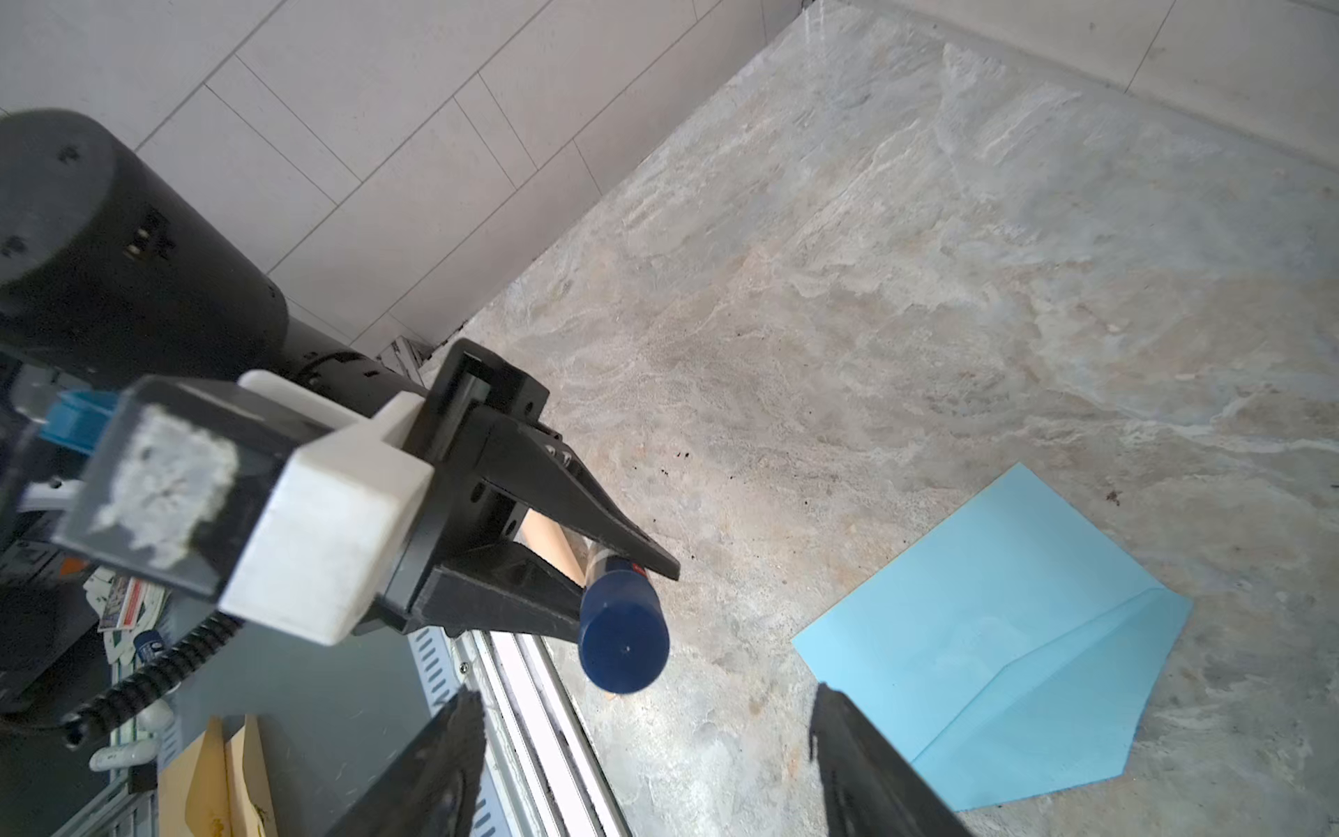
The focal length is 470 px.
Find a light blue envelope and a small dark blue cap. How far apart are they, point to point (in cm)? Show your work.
Light blue envelope: at (997, 649), depth ≈ 33.2 cm
Small dark blue cap: at (625, 635), depth ≈ 12.5 cm
Gap in the image plane ≈ 26.9 cm
Depth gap = 33.2 − 12.5 = 20.7 cm
Total distance = √(gap in the image plane² + depth gap²) = √(26.9² + 20.7²) = 33.9 cm
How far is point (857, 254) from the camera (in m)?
0.470
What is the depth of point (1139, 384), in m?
0.354
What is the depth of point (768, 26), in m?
0.661
